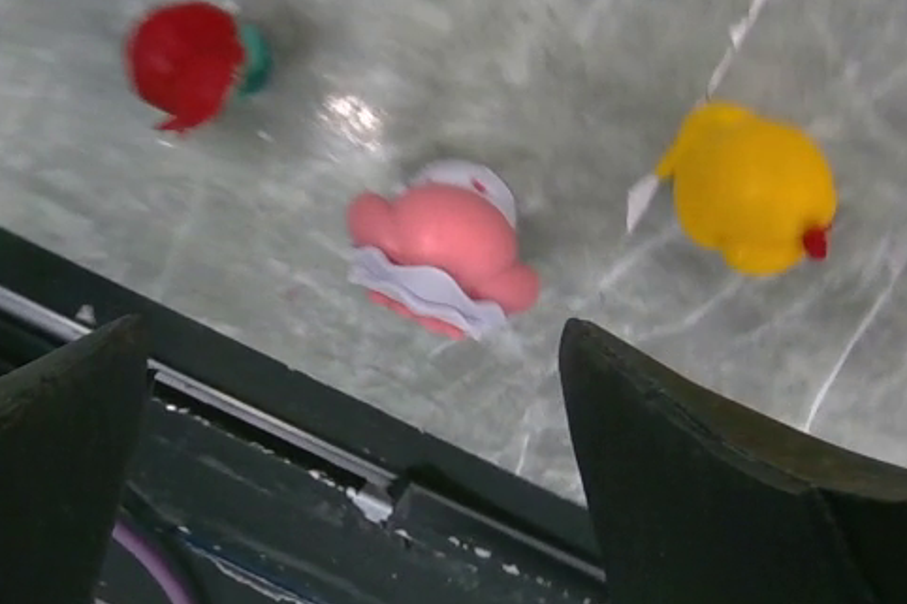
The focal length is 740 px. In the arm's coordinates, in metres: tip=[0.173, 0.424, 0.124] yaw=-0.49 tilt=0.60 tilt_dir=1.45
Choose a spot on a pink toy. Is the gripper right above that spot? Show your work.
Pink toy: at (437, 249)
Where the gripper would land: (409, 252)
Offset right in the picture ≈ 0.008 m
Offset up in the picture ≈ 0.001 m
Picture right, in the arm's axes = (cos(yaw), sin(yaw)) = (cos(-0.49), sin(-0.49)) = (0.882, -0.471)
Picture up, in the arm's axes = (-sin(yaw), cos(yaw)) = (0.471, 0.882)
Move = offset right * picture right + offset up * picture up = 0.008 * (0.882, -0.471) + 0.001 * (0.471, 0.882) = (0.008, -0.003) m
Goal = tip + move = (0.173, 0.424) + (0.008, -0.003) = (0.181, 0.421) m
Distance to move = sqrt(0.008^2 + (-0.003)^2) = 0.009 m
Lined up (within 0.02 m)? 0.009 < 0.02, so yes
